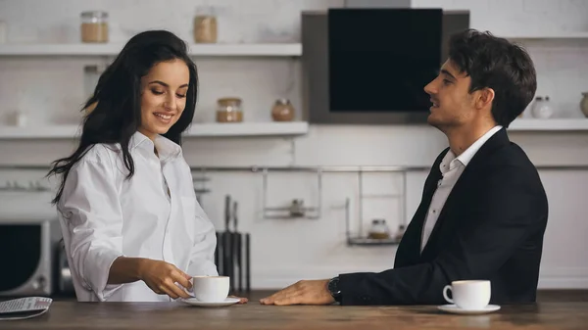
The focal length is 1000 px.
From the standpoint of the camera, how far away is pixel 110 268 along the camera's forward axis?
2.28 metres

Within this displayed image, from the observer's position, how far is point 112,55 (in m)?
4.36

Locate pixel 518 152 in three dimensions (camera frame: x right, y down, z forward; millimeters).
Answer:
(524, -30, 2336)

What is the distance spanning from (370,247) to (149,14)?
143 cm

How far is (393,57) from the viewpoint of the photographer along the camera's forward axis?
4.32 m

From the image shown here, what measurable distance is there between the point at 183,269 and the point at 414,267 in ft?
2.12

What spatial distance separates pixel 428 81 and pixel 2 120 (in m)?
1.89

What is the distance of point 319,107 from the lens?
441 cm

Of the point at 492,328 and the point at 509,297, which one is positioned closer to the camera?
the point at 492,328

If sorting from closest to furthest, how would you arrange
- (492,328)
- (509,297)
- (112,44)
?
1. (492,328)
2. (509,297)
3. (112,44)

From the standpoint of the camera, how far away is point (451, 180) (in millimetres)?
2469

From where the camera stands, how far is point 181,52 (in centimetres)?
255

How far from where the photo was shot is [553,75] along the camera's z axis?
177 inches

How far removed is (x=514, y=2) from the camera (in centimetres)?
450

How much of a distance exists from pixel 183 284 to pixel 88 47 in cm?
236

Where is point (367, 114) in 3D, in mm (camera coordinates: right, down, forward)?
(323, -225, 4430)

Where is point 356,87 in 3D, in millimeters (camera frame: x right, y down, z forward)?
(270, -336, 4355)

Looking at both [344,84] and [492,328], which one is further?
[344,84]

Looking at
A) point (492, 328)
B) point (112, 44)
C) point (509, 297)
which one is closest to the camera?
point (492, 328)

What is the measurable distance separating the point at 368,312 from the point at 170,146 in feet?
2.89

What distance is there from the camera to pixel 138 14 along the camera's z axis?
4.45m

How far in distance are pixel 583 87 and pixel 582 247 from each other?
28.3 inches
